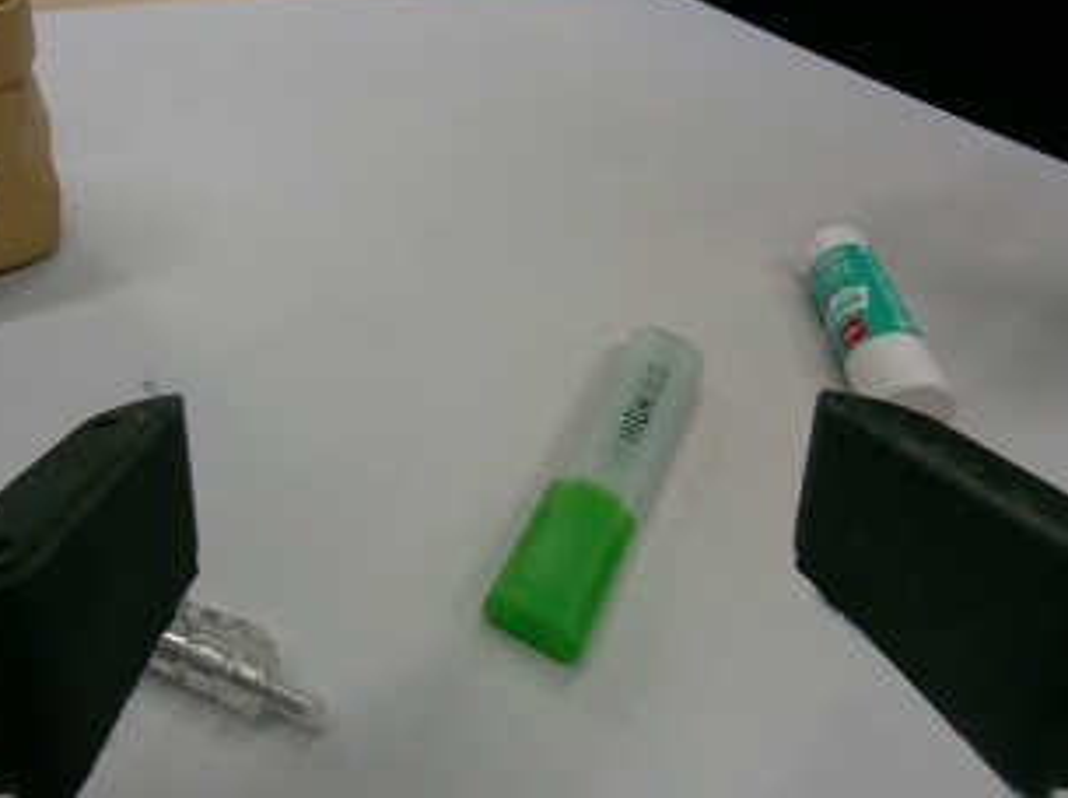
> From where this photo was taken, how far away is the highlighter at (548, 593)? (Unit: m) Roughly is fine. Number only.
0.16
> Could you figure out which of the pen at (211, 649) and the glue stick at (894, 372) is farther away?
glue stick
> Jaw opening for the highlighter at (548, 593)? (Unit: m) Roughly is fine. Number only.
0.02
